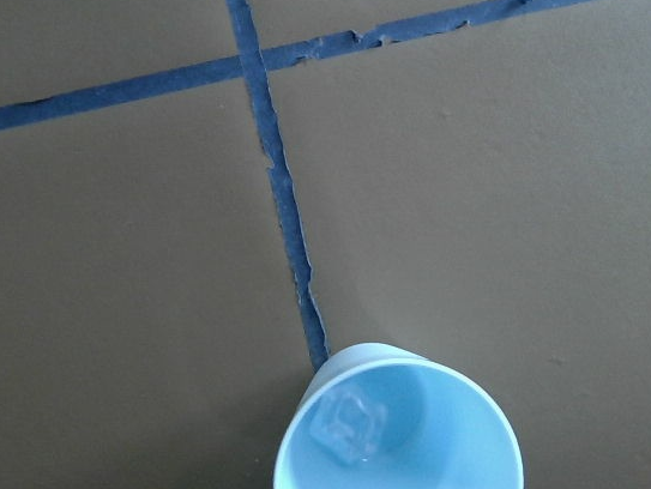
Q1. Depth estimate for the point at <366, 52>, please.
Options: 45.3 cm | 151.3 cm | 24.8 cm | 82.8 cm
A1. 24.8 cm

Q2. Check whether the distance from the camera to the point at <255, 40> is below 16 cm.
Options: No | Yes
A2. No

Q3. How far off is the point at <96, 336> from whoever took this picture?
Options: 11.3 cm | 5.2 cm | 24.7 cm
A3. 24.7 cm

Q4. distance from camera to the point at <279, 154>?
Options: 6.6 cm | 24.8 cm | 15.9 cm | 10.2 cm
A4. 24.8 cm

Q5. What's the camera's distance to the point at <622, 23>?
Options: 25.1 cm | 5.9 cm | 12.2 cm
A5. 25.1 cm

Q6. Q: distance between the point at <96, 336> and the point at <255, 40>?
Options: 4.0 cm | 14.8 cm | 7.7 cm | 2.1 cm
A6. 14.8 cm

